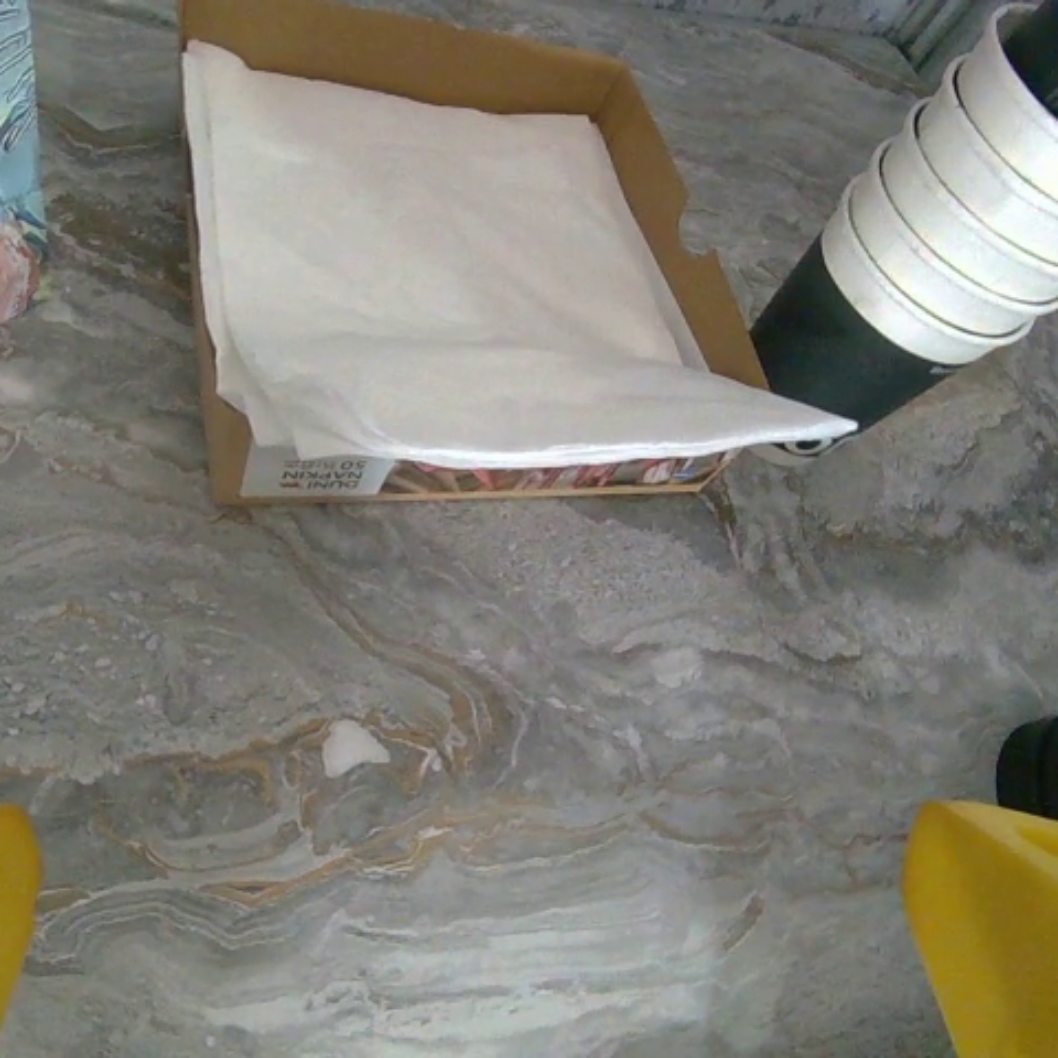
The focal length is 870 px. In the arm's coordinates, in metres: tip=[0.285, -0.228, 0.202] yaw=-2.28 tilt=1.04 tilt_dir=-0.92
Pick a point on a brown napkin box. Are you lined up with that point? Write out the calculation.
Brown napkin box: at (402, 243)
Spot straight below the gripper: (249, 982)
Gap right in the image ~ 0.022 m
Gap up in the image ~ 0.265 m
Image right, in the arm's axes = (cos(yaw), sin(yaw)) = (cos(-2.28), sin(-2.28)) = (-0.651, -0.759)
Image up, in the arm's axes = (-sin(yaw), cos(yaw)) = (0.759, -0.651)
Move = gap right * image right + gap up * image up = 0.022 * (-0.651, -0.759) + 0.265 * (0.759, -0.651) = (0.187, -0.189) m
Goal = tip + move = (0.285, -0.228) + (0.187, -0.189) = (0.472, -0.417) m
Distance to move = sqrt(0.187**2 + (-0.189)**2) = 0.266 m
Lined up (within 0.02 m)? 0.266 >= 0.02, so no
